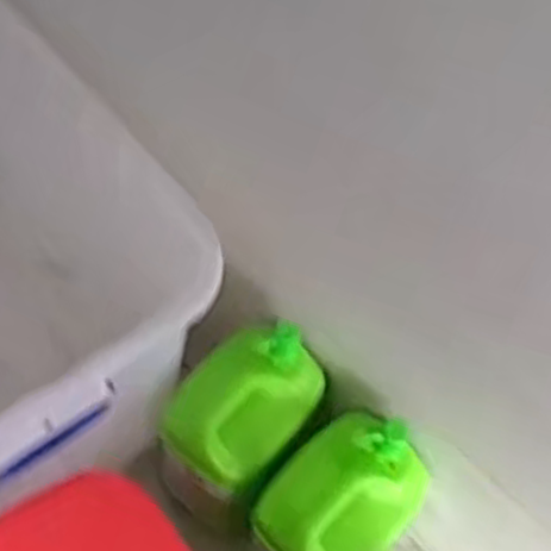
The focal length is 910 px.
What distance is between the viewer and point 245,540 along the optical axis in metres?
1.177

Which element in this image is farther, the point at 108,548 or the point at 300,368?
the point at 300,368

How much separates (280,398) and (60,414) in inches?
11.59

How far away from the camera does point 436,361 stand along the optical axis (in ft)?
3.372

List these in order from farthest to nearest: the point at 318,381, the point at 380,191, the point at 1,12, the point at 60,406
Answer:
the point at 1,12
the point at 318,381
the point at 380,191
the point at 60,406

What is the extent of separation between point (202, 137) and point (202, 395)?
0.302 metres

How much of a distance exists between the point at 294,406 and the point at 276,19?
445 millimetres

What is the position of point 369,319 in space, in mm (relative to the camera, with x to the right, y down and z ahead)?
(107, 50, 1073)

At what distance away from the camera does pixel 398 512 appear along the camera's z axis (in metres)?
1.043

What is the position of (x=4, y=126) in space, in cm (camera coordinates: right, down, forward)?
(-43.1, -23.7, 140.4)

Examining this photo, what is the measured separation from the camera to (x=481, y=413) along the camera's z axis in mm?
995

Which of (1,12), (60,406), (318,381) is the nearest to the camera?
(60,406)

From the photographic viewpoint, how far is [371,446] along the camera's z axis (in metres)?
1.042

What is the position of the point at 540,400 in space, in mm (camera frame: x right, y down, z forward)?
(253, 119, 916)

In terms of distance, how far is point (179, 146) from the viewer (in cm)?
105.8

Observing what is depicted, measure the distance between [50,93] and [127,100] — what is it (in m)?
0.377

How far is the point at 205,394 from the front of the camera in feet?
3.508

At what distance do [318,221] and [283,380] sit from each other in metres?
0.188

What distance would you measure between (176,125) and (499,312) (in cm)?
41.1

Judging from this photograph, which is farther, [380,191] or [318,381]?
[318,381]

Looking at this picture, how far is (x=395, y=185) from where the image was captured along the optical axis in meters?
0.980

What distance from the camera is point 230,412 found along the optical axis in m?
1.028

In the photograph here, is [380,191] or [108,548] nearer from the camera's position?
[108,548]
